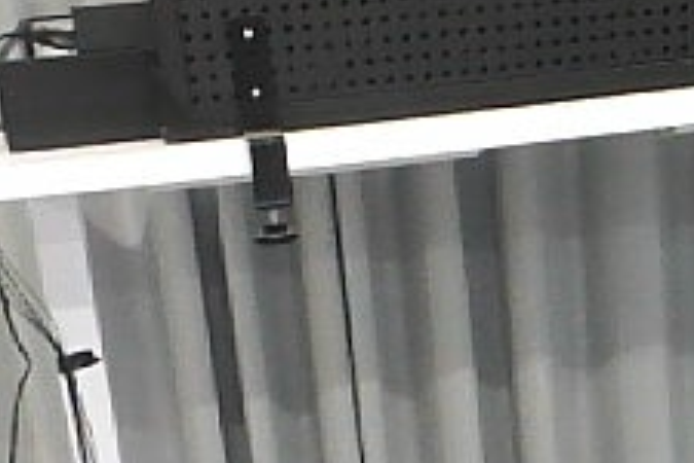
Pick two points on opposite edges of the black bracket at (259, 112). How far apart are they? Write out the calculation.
Physical size: about 17.7 cm
Endpoints: (245, 16), (278, 242)
Size in the image = sqrt((278 - 245)^2 + (242 - 16)^2) = 228 px
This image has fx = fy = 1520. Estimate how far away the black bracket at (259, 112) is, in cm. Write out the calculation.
Distance from the camera = focal length * physical size / size in the image = 1520 * 17.7 / 228 = 118.0 cm
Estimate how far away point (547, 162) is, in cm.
195.7
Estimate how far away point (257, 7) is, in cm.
119.5
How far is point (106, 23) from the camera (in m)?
1.230
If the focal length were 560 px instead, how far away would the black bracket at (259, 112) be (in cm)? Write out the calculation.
Distance from the camera = focal length * physical size / size in the image = 560 * 17.7 / 228 = 43.5 cm
